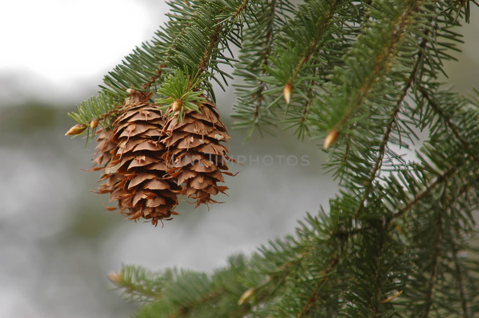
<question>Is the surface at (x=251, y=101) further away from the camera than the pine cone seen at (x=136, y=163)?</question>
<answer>Yes</answer>
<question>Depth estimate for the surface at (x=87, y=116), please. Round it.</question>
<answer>Estimated at 24 cm.</answer>
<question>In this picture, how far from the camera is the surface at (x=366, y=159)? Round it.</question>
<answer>Looks like 26 cm.</answer>
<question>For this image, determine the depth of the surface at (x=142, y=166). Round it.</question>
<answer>I'd estimate 23 cm.</answer>
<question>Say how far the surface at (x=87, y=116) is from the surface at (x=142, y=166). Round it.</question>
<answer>4 cm</answer>
